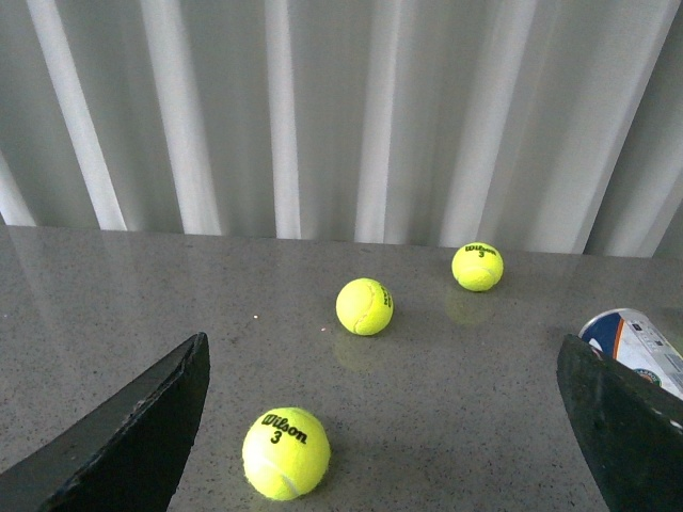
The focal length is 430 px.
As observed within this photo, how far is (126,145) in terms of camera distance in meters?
0.657

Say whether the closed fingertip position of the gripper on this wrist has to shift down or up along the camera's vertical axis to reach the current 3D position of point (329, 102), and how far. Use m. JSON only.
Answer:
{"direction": "up", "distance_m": 0.252}

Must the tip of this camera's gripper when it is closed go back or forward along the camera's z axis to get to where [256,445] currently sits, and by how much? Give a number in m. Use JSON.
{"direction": "forward", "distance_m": 0.219}

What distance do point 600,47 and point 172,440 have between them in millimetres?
683

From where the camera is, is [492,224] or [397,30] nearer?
[397,30]

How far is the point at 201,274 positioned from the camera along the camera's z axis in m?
0.616

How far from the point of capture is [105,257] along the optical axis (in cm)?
64.4

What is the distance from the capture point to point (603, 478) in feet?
0.279

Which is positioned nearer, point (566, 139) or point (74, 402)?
point (74, 402)

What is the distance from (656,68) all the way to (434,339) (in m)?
0.484

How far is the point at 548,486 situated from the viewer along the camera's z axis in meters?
0.360

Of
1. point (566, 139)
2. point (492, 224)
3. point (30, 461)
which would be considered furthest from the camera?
point (492, 224)

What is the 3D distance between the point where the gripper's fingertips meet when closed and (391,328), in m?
0.440

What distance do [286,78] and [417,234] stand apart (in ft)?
1.082

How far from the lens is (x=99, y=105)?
1.977 feet

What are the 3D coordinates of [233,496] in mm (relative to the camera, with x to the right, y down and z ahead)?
(-87, 189, 341)

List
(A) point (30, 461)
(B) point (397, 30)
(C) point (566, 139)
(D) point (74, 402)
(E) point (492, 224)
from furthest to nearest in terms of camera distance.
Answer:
(E) point (492, 224), (C) point (566, 139), (B) point (397, 30), (D) point (74, 402), (A) point (30, 461)

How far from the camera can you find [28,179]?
0.691 meters

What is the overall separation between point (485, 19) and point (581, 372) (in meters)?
0.581

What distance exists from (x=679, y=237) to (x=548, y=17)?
45.6cm

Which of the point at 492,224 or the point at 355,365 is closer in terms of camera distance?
the point at 355,365

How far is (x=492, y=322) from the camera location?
554mm

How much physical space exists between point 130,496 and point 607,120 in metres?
0.710

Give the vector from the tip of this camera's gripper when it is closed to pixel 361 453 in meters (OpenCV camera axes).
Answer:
(0.009, 0.150, 0.278)

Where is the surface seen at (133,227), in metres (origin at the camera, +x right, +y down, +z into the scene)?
(-0.354, -0.059, 0.724)

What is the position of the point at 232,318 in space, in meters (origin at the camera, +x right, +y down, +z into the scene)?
(-0.137, 0.070, 0.535)

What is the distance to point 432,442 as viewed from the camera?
39.4cm
